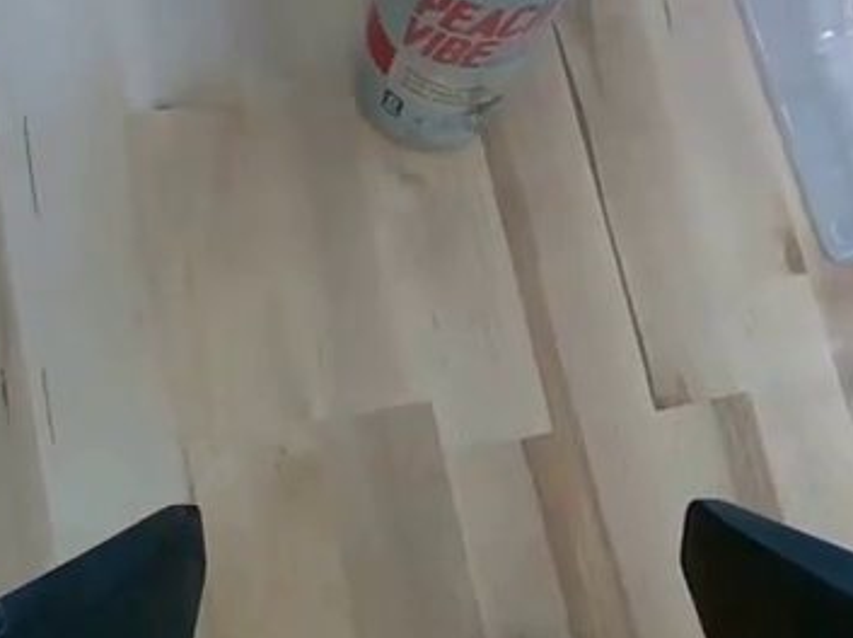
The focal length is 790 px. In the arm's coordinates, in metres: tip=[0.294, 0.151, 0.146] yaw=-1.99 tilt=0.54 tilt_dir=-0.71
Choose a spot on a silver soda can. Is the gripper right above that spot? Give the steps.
Silver soda can: pixel (455, 30)
Spot straight below the gripper: (338, 540)
Gap right in the picture: about 0.029 m
Gap up in the picture: about 0.159 m
Picture right, in the arm's axes = (cos(yaw), sin(yaw)) = (cos(-1.99), sin(-1.99)) = (-0.407, -0.913)
Picture up, in the arm's axes = (-sin(yaw), cos(yaw)) = (0.913, -0.407)
Move = gap right * picture right + gap up * picture up = 0.029 * (-0.407, -0.913) + 0.159 * (0.913, -0.407) = (0.133, -0.091) m
New position = tip + move = (0.294, 0.151) + (0.133, -0.091) = (0.427, 0.060) m
Length of the move = sqrt(0.133^2 + (-0.091)^2) = 0.161 m
Lined up (within 0.02 m)? 0.161 >= 0.02, so no
